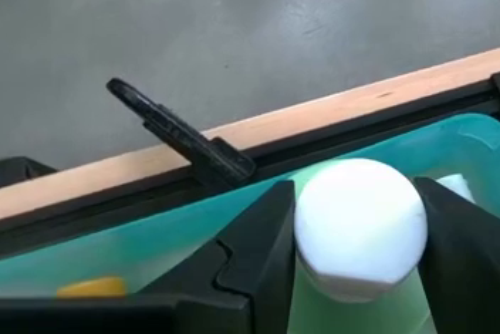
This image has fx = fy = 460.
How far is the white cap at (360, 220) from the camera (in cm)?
9.7
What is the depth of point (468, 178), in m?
0.236
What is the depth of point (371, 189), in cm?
9.7
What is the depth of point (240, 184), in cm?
23.3
